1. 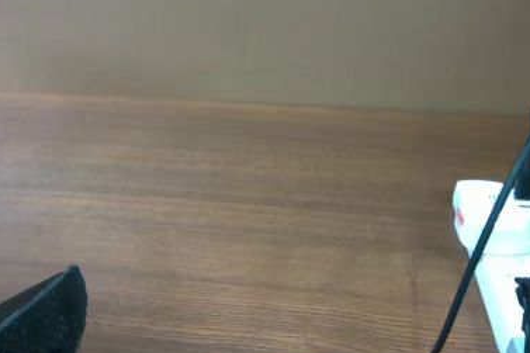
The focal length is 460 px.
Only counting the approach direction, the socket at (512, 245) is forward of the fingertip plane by 0.191 metres.
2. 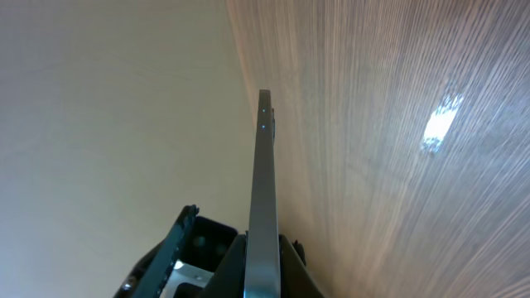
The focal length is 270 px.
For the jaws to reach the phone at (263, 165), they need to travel 0.001 metres right, 0.023 metres up and 0.018 metres forward.
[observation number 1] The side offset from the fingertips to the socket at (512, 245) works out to 0.147 metres right.
